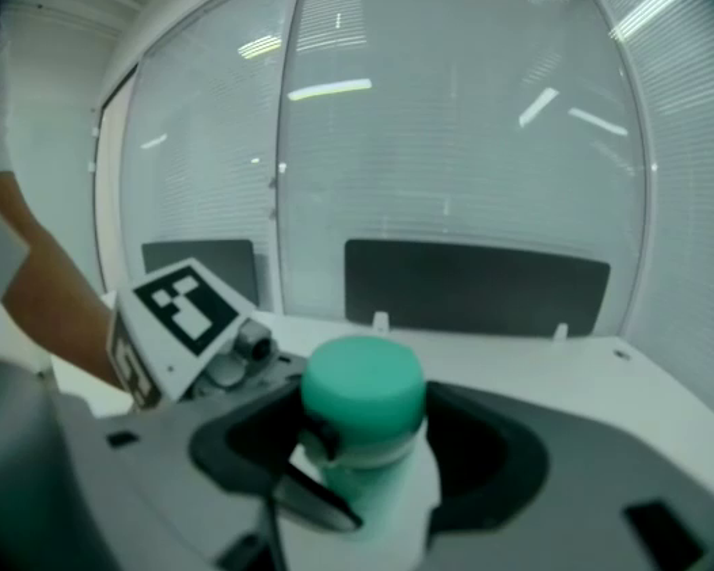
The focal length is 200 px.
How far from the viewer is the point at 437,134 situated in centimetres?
43.9

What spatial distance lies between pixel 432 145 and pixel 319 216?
363 millimetres

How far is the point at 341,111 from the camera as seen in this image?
1.542 feet

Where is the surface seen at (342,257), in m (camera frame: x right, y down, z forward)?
(-0.041, -0.083, 0.585)

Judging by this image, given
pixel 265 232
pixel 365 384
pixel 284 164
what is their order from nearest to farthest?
1. pixel 365 384
2. pixel 284 164
3. pixel 265 232

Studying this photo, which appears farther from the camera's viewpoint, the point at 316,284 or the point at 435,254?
the point at 316,284

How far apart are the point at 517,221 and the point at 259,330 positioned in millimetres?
624

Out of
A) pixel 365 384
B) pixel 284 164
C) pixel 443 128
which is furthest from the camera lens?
pixel 284 164

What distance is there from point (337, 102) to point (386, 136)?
0.18m

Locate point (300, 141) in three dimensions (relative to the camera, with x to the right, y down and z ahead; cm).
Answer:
(-16.7, -42.4, 51.8)

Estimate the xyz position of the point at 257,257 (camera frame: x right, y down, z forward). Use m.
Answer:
(-0.334, -0.095, 0.641)

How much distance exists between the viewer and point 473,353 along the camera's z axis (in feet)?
1.50

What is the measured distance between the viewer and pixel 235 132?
543 millimetres

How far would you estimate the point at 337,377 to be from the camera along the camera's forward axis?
80 mm

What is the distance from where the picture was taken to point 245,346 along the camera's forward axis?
0.12m

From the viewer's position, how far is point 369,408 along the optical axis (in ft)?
0.25

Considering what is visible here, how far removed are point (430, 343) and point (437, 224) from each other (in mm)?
314

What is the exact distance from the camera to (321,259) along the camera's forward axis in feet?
1.97

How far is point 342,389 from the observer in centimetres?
7.7

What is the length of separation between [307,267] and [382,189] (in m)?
0.32

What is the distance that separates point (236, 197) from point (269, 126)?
0.25m

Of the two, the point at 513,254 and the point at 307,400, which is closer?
the point at 307,400

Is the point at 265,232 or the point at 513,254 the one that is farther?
the point at 265,232
